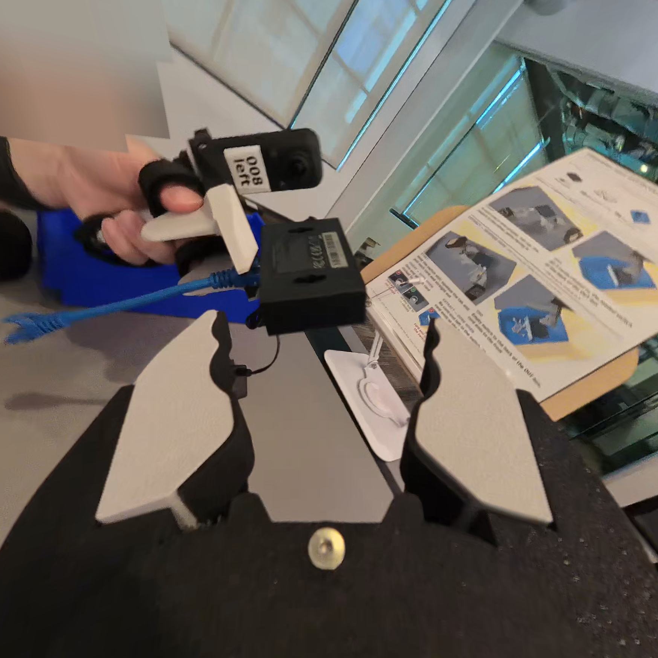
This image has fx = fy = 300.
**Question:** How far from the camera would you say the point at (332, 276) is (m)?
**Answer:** 0.160 meters

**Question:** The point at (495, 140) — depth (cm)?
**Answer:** 424.6 centimeters

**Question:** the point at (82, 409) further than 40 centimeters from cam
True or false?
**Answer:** false

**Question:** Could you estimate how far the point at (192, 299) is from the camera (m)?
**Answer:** 0.395 meters

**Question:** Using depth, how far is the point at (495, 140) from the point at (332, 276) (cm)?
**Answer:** 533.2 centimeters

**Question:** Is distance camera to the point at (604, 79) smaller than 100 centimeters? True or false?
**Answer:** false

